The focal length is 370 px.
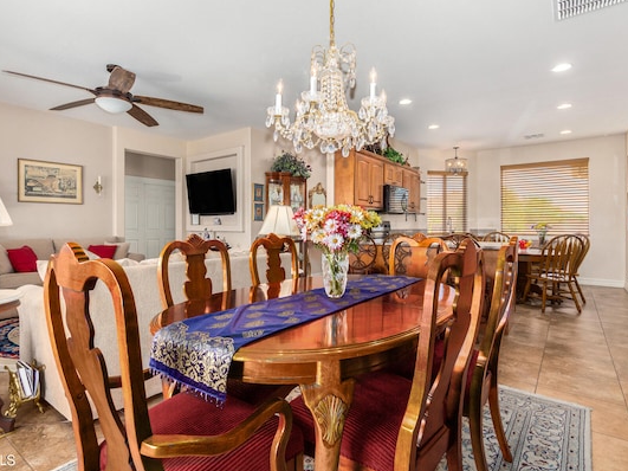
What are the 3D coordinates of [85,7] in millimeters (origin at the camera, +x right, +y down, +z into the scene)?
(-1627, -1623, 2600)

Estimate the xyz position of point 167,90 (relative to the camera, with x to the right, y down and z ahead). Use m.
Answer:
(-1.68, -1.66, 4.20)

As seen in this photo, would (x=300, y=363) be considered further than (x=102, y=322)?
No

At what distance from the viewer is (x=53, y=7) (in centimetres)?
261

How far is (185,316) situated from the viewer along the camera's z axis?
1392 mm

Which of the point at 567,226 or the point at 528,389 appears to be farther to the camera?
the point at 567,226

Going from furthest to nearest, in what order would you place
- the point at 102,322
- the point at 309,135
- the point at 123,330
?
the point at 309,135 → the point at 102,322 → the point at 123,330

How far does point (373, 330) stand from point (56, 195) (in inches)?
220

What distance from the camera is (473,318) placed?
1.21m

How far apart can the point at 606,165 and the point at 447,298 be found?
6.97m

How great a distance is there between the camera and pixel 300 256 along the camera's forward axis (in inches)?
216

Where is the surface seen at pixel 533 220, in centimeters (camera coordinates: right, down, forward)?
(436, -29, 737)

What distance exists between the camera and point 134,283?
2.21 m

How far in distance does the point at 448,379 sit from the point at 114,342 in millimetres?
1828

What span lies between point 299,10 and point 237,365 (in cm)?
252

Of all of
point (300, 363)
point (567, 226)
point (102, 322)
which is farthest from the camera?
point (567, 226)

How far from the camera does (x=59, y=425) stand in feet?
6.94

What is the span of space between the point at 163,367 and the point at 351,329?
60 cm

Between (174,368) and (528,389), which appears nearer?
(174,368)

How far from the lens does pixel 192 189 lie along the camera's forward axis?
6.34 m

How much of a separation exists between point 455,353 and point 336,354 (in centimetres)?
38

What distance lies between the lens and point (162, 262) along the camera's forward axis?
185 cm

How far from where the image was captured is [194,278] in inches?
76.1
